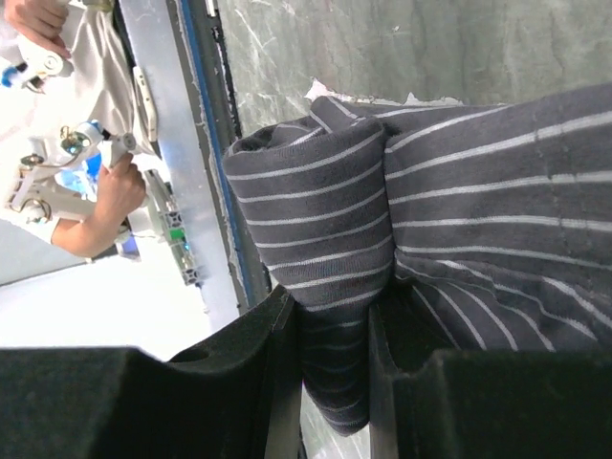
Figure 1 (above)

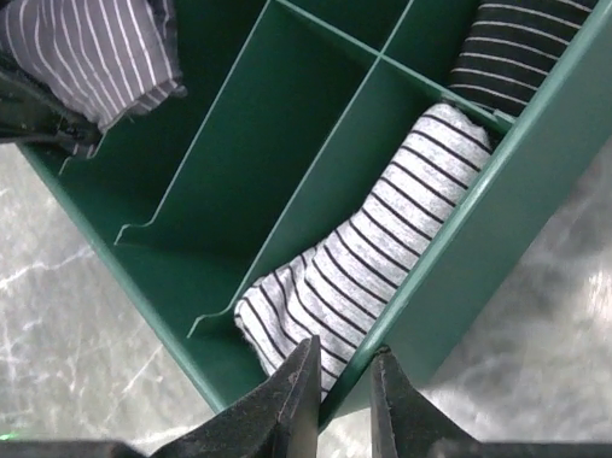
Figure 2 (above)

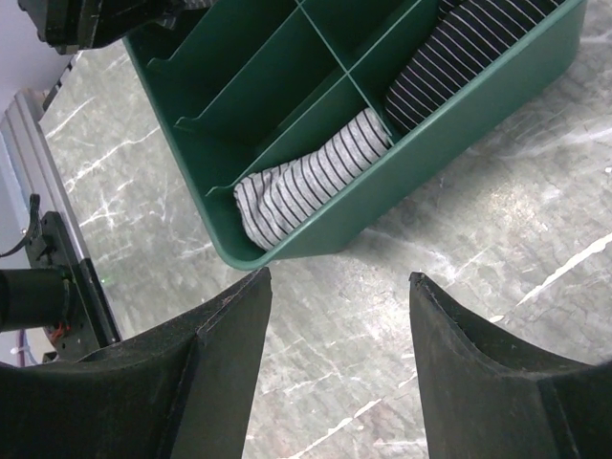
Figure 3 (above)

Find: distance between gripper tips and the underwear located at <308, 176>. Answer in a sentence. The gap is 0.104 m.
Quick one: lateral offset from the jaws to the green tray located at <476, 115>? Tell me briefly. 0.069 m right.
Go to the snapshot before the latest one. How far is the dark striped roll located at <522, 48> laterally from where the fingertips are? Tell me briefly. 0.054 m right, roughly.
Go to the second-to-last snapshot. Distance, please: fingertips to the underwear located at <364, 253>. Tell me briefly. About 0.034 m from the underwear located at <364, 253>.
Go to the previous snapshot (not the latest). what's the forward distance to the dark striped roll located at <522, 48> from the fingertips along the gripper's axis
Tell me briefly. The dark striped roll located at <522, 48>: 0.079 m.
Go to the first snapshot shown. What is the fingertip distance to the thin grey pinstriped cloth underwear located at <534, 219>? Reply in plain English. Around 0.091 m to the thin grey pinstriped cloth underwear located at <534, 219>.
